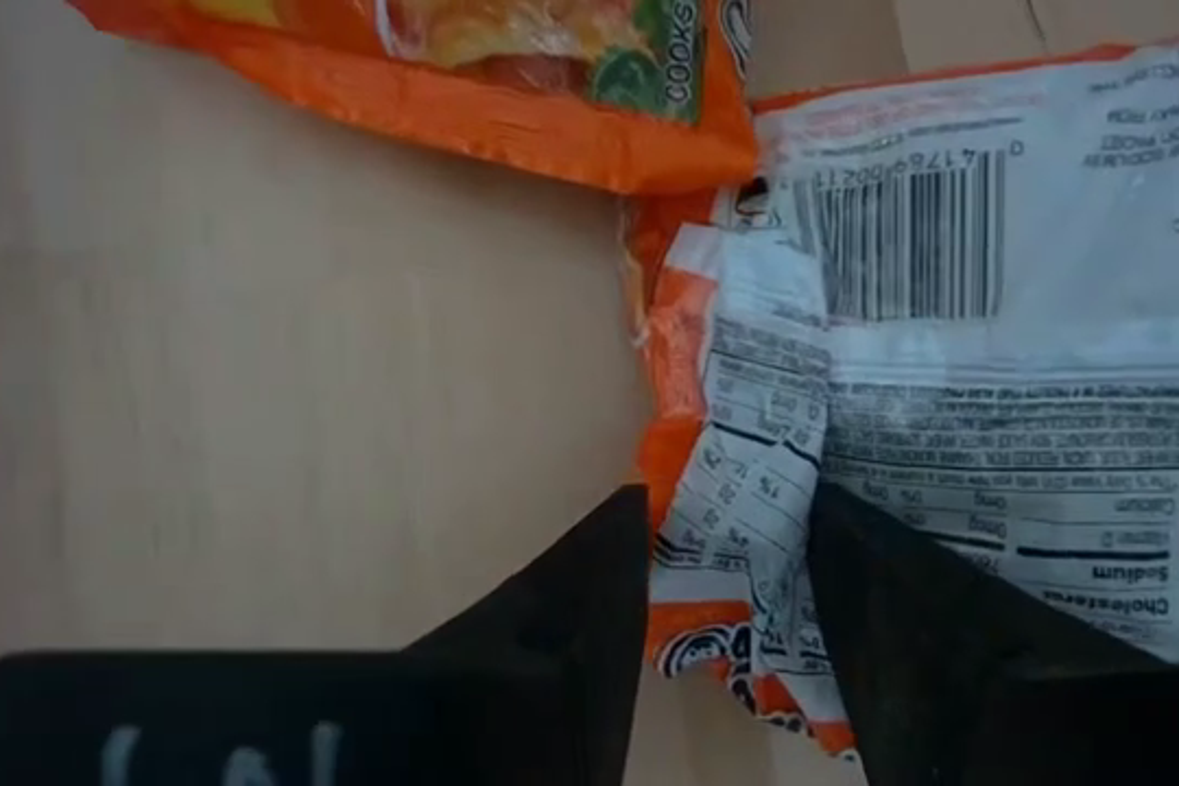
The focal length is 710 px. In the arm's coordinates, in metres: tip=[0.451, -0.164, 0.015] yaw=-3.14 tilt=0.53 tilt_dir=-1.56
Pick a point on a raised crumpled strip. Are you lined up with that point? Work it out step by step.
Raised crumpled strip: pixel (728, 492)
Spot straight below the gripper: (740, 522)
Error right in the image ≈ -0.003 m
Error up in the image ≈ 0.004 m
Image right, in the arm's axes = (cos(yaw), sin(yaw)) = (cos(-3.14), sin(-3.14)) = (-1.000, -0.002)
Image up, in the arm's axes = (-sin(yaw), cos(yaw)) = (0.002, -1.000)
Move = error right × image right + error up × image up = -0.003 × (-1.000, -0.002) + 0.004 × (0.002, -1.000) = (0.003, -0.004) m
New position = tip + move = (0.451, -0.164) + (0.003, -0.004) = (0.454, -0.168) m
Length of the move = √(0.003² + (-0.004)²) = 0.005 m
Lined up (within 0.02 m)? 0.005 < 0.02, so yes
